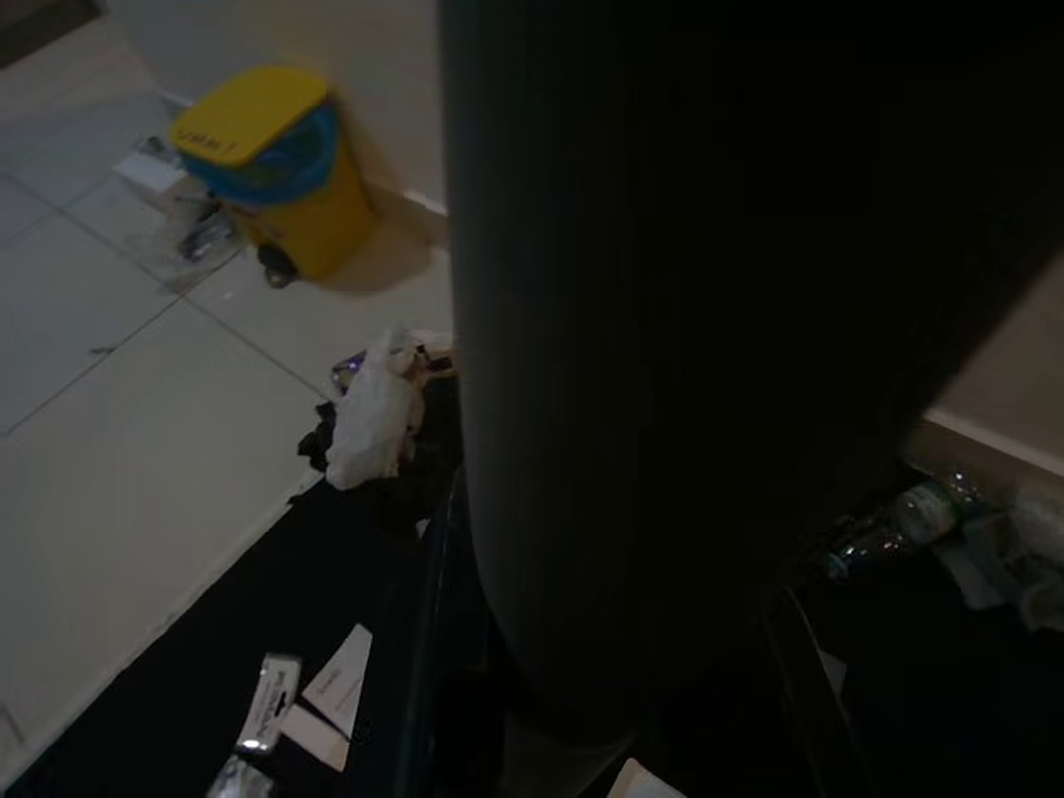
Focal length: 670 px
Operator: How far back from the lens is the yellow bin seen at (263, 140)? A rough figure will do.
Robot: 77cm or so.
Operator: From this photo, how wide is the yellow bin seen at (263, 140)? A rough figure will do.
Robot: About 18cm across.
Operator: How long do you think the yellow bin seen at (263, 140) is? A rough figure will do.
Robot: About 26cm, I think.
